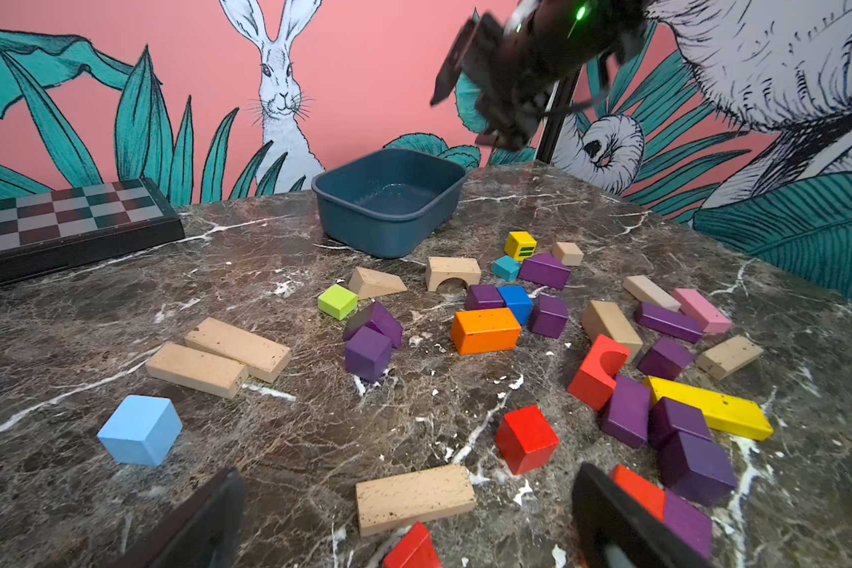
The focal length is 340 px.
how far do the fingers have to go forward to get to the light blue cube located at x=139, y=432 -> 3.4in
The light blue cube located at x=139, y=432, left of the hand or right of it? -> left
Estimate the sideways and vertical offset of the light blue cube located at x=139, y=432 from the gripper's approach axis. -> 6.5in left; 3.1in down
